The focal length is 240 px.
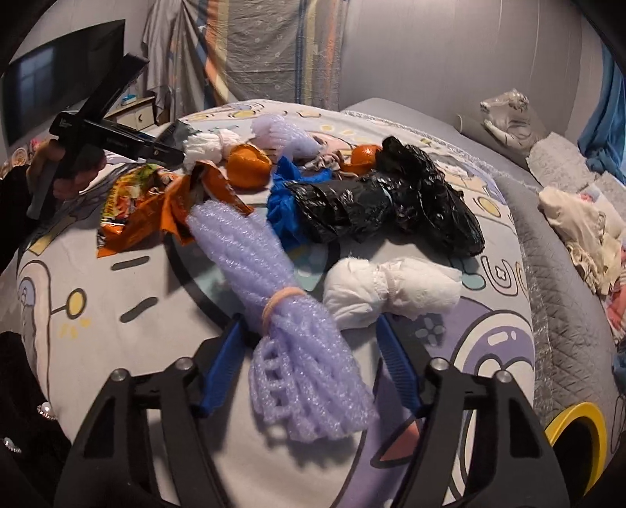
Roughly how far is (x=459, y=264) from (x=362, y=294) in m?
0.120

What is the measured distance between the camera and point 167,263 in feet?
0.487

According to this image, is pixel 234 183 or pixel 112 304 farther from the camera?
pixel 234 183

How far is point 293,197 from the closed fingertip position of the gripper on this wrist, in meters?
0.077

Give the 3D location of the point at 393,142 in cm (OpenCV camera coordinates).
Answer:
(7.9, -11.0, 20.9)

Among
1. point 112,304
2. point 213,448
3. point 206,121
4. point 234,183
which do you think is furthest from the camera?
point 206,121

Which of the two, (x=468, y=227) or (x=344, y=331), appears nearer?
(x=344, y=331)

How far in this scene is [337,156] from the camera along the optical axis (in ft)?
0.833

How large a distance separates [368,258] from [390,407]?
0.348 ft

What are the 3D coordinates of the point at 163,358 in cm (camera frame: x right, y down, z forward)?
(-7.9, 5.5, 10.0)

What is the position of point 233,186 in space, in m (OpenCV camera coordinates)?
(-0.084, -0.072, 0.237)

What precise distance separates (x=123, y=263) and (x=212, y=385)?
0.135 metres

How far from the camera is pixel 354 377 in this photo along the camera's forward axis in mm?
75

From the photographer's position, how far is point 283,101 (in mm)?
1548

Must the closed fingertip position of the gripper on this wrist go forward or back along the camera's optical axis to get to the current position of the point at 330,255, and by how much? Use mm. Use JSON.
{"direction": "forward", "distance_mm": 45}

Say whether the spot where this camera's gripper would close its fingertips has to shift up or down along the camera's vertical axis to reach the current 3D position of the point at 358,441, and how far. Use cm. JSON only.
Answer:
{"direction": "down", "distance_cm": 5.1}

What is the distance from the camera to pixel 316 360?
7.9 centimetres

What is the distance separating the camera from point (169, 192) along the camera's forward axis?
0.142 metres

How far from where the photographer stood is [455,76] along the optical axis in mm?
1315

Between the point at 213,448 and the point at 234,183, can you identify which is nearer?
the point at 213,448

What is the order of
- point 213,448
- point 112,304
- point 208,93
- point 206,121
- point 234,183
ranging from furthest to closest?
1. point 208,93
2. point 206,121
3. point 234,183
4. point 112,304
5. point 213,448

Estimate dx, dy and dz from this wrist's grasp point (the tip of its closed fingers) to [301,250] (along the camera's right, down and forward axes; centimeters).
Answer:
(-1.0, -3.9, 4.6)

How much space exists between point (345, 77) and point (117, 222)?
2.233m

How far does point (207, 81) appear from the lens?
155.4cm

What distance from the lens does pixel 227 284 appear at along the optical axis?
0.145 metres

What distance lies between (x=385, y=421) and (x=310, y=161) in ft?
0.825

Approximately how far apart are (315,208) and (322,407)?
0.115m
